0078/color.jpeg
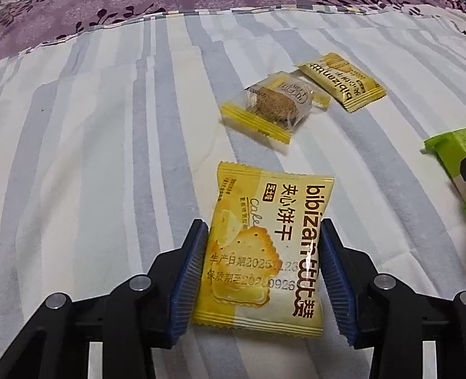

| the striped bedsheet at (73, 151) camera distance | 203 mm |
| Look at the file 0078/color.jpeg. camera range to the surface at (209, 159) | 196 mm |
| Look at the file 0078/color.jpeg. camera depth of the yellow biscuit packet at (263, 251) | 112 mm |
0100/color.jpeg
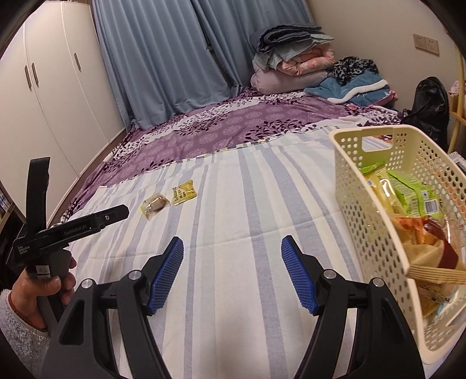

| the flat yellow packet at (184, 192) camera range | 383 mm |
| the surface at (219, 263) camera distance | 235 mm |
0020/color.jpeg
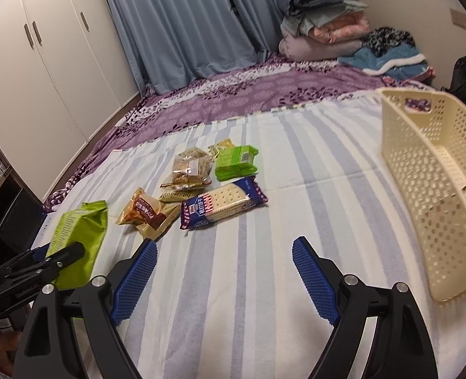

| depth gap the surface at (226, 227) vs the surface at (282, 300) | 91 mm |
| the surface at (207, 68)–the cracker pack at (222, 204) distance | 1421 mm |
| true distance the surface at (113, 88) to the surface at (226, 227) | 1358 mm |
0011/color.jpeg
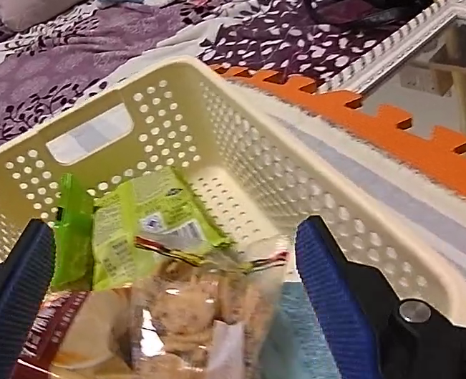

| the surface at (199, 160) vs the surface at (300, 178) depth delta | 155 mm |
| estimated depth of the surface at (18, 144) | 306 mm |
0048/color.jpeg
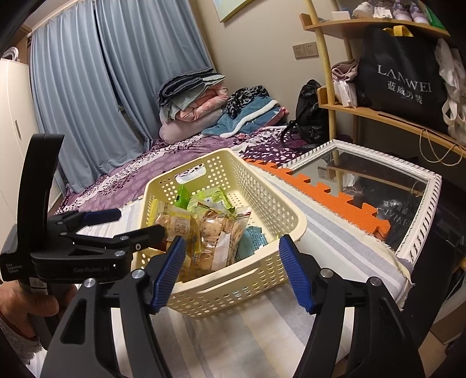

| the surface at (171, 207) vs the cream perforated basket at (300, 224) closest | the cream perforated basket at (300, 224) |
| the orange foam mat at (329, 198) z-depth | 317 mm |
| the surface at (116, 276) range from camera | 88 mm |
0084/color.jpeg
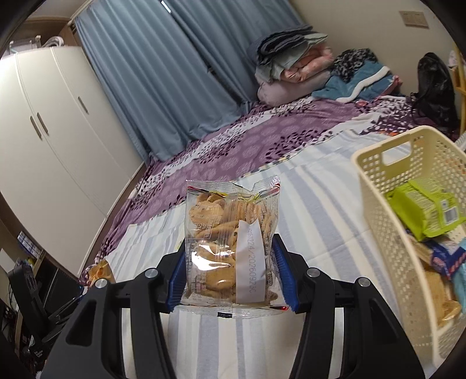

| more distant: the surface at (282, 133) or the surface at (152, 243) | the surface at (282, 133) |
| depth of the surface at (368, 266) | 177 mm |
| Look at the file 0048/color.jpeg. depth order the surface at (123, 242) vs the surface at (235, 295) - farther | the surface at (235, 295) |
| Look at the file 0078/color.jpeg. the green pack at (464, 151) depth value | 159 mm |
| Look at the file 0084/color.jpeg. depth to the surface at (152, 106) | 1264 mm |
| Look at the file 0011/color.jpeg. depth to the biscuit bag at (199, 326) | 184 mm |
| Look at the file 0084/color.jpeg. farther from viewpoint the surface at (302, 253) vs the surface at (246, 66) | the surface at (246, 66) |
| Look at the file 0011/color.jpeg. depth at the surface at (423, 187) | 303 mm |
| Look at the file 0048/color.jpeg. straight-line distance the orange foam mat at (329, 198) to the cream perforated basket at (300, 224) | 204 mm |
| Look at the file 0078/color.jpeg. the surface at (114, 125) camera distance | 220 mm |
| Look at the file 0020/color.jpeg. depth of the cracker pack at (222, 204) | 271 mm |
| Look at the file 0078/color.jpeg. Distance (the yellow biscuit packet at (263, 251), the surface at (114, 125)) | 170 mm |
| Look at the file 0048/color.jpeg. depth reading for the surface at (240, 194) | 402 mm |
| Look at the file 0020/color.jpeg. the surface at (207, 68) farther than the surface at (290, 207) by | 1064 mm |
